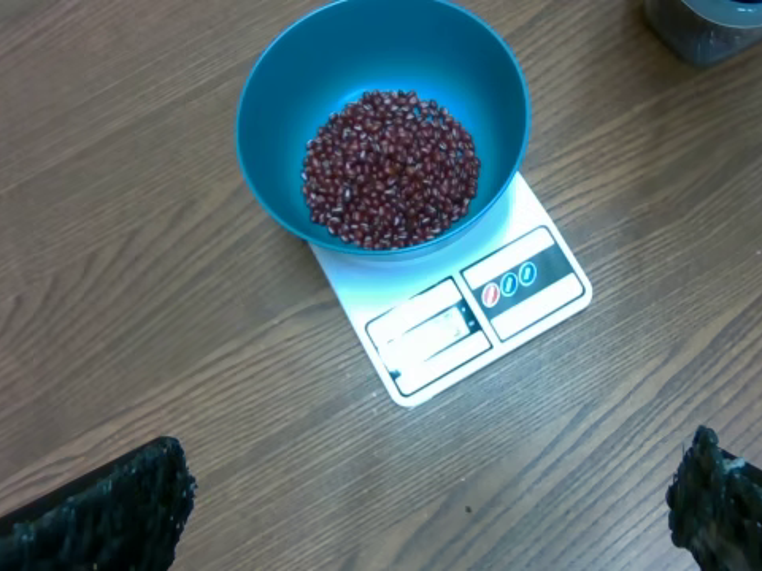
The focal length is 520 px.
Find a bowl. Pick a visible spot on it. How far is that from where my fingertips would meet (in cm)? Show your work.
Where the fingertips would meet: pixel (437, 469), depth ≈ 9.5 cm
Bowl: pixel (367, 45), depth ≈ 33.5 cm
Ahead = object depth - fingertip depth = 33.5 - 9.5 = 24.0 cm
Right of the fingertips ≈ -4.8 cm
Down from the fingertips ≈ -19.1 cm
Total distance = sqrt(ahead^2 + right^2 + down^2) = sqrt(24.0^2 + (-4.8)^2 + (-19.1)^2) = 31.0 cm
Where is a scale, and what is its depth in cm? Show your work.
Location: (445, 308)
Edges: (355, 331), (552, 220)
Size in the image = sqrt((552 - 355)^2 + (331 - 220)^2) = 226 px
True size ≈ 15.2 cm
Distance = focal length * true size / size in the image = 520 * 15.2 / 226 = 35.0 cm
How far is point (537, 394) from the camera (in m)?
0.34
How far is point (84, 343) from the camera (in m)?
0.37
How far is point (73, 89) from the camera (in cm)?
42.7
